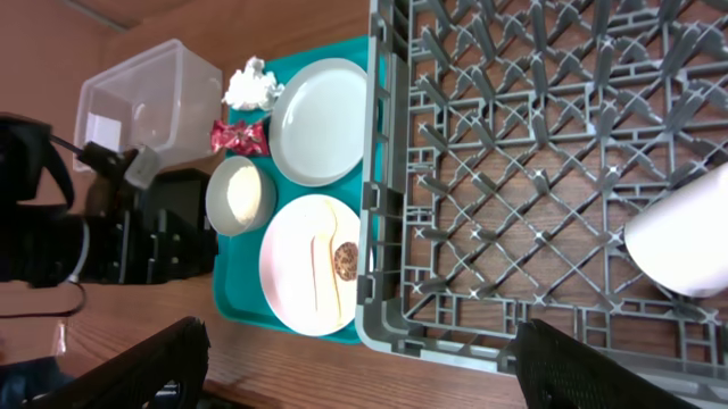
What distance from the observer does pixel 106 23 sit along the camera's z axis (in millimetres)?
931

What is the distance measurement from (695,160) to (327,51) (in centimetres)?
45.2

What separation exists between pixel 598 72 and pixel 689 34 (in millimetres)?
68

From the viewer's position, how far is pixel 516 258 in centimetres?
38.4

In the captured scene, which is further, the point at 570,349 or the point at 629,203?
the point at 629,203

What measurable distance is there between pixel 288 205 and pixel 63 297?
28.03 inches

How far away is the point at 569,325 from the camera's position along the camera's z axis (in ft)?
1.165

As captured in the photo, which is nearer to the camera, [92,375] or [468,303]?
[92,375]

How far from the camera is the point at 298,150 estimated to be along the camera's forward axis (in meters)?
0.556

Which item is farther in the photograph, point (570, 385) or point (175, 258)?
point (175, 258)

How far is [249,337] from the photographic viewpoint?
1.844ft

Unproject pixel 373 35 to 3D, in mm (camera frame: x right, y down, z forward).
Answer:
(14, -183, 403)

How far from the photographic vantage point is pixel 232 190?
0.597m

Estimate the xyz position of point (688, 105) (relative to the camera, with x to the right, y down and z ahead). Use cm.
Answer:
(26.9, -8.0, 30.0)

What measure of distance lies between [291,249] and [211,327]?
0.213m

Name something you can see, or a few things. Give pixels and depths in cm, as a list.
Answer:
- large grey plastic dishwasher rack [546,136]: 37.6 cm
- white cup [683,233]: 25.8 cm

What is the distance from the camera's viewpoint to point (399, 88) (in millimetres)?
435

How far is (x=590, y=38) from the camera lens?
377 millimetres
